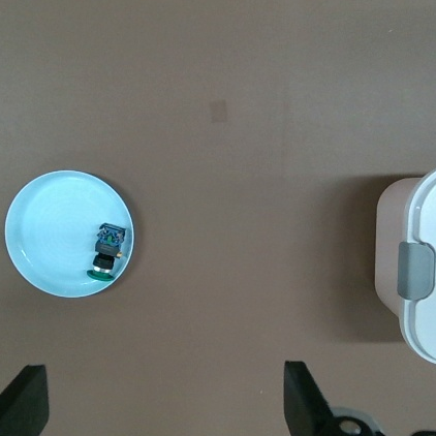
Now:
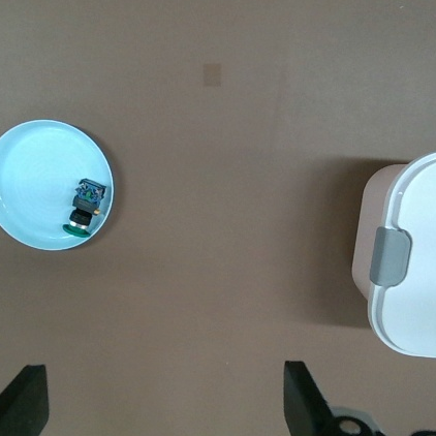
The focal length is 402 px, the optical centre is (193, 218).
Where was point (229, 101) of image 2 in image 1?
[238, 135]
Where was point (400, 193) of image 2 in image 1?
[418, 208]
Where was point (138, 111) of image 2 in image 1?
[151, 152]
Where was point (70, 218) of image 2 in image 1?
[94, 263]
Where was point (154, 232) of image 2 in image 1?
[176, 269]
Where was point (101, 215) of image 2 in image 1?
[124, 257]
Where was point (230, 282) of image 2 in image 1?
[257, 310]
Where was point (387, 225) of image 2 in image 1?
[409, 240]
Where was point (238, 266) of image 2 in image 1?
[262, 293]
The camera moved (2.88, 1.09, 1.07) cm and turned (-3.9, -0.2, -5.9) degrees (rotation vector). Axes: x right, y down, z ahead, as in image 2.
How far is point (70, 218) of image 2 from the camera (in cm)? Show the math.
In image 1: (94, 263)
Lens distortion: small
Without the rotation = (94, 263) rotated by (3.9, 0.2, 5.9) degrees = (93, 225)
Parallax in x = 93 - 70 = 23 px
Pixels from centre = 93 - 193 = -100 px
Depth = (focal length * move right - pixels from centre * move ahead) / parallax = (402 * 2.88 - (-100) * 1.07) / 23 = (1157.76 - (-107)) / 23 = 1264.76 / 23 = 55.0 cm
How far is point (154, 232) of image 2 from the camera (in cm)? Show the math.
In image 1: (176, 269)
Lens distortion: small
Without the rotation = (176, 269) rotated by (3.9, 0.2, 5.9) degrees = (174, 240)
Parallax in x = 174 - 154 = 20 px
Pixels from centre = 174 - 193 = -19 px
Depth = (focal length * move right - pixels from centre * move ahead) / parallax = (402 * 2.88 - (-19) * 1.07) / 20 = (1157.76 - (-20.33)) / 20 = 1178.09 / 20 = 58.9 cm
